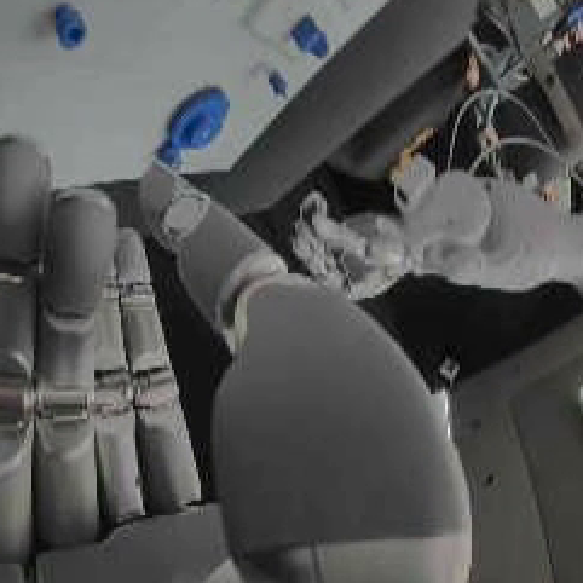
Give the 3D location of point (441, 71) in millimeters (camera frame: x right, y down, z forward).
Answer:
(674, -737, 1251)

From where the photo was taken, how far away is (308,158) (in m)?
0.728

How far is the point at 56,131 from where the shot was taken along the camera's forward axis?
0.169m

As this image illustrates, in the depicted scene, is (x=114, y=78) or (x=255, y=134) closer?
(x=114, y=78)

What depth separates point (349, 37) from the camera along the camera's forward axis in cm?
34.0

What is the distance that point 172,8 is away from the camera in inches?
6.34

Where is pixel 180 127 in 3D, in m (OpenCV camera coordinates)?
(-0.091, -0.116, 0.257)

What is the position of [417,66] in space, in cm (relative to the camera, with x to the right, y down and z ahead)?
(27.1, -35.8, 60.1)

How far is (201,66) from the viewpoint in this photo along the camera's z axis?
0.749 ft

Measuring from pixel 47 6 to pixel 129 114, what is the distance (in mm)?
116

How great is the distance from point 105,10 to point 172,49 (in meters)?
0.067

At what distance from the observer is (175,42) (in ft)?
0.615

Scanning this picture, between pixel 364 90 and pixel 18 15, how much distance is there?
552 mm

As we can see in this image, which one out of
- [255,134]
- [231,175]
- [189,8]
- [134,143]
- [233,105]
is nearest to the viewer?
[189,8]

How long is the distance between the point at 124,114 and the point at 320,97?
326 millimetres

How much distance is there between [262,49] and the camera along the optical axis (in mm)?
263

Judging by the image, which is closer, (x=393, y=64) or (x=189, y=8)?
(x=189, y=8)

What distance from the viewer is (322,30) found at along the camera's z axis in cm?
29.4

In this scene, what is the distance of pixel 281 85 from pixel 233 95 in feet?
0.158

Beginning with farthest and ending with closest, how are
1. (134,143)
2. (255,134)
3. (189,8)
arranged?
(255,134)
(134,143)
(189,8)

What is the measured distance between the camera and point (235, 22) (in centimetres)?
21.2

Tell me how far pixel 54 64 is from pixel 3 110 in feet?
0.120

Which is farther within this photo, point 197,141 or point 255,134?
point 255,134
